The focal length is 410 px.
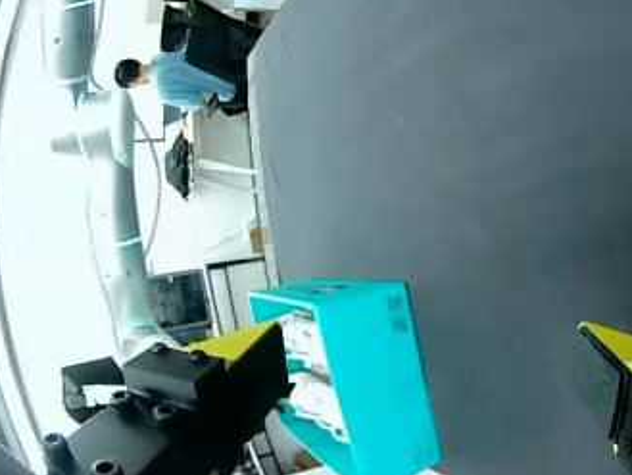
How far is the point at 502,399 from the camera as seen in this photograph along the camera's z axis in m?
0.417

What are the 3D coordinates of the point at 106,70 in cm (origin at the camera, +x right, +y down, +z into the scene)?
(-190.6, -129.3, 297.0)

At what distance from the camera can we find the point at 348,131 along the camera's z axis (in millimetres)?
641

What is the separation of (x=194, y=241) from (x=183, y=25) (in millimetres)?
1721

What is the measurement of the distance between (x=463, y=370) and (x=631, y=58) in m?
0.403

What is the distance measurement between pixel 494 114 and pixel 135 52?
356.8 centimetres

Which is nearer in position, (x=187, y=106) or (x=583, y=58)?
(x=583, y=58)

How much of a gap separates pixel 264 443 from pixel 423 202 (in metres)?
3.399

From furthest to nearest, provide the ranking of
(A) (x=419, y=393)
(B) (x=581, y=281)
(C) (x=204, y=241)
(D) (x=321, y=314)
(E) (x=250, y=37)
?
(C) (x=204, y=241) → (E) (x=250, y=37) → (A) (x=419, y=393) → (D) (x=321, y=314) → (B) (x=581, y=281)

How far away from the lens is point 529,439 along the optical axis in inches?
15.16

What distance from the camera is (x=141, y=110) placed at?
3016 millimetres

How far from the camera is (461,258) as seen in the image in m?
0.447

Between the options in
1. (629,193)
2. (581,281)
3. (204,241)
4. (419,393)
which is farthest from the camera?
(204,241)

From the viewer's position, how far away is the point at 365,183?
615 millimetres

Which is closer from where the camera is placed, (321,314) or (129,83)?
(321,314)

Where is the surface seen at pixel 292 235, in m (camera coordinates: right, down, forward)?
(-0.053, -0.004, 0.937)

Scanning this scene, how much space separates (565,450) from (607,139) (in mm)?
334

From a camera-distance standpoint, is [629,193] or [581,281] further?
[581,281]

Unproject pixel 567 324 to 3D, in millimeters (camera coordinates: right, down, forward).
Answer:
(230, 91, 325)

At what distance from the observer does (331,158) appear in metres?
0.711

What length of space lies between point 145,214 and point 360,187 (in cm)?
282.8

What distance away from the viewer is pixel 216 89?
2370 millimetres

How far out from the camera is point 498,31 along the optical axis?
343 mm
